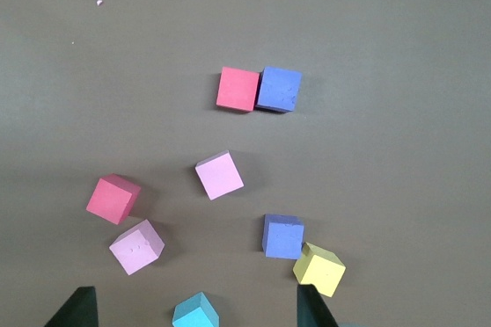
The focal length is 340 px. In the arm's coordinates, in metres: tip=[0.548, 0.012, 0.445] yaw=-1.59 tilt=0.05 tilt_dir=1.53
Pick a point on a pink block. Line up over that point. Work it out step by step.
Pink block: at (218, 175)
Spot straight below the gripper: (222, 175)
Error right in the image ≈ -0.005 m
Error up in the image ≈ 0.000 m
Image right, in the arm's axes = (cos(yaw), sin(yaw)) = (cos(-1.59), sin(-1.59)) = (-0.019, -1.000)
Image up, in the arm's axes = (-sin(yaw), cos(yaw)) = (1.000, -0.019)
Move = error right × image right + error up × image up = -0.005 × (-0.019, -1.000) + 0.000 × (1.000, -0.019) = (0.000, 0.005) m
Target = tip + move = (0.548, 0.012) + (0.000, 0.005) = (0.548, 0.017) m
Distance to move = √(0.000² + 0.005²) = 0.005 m
Lined up before moving (within 0.02 m)? 0.005 < 0.02, so yes
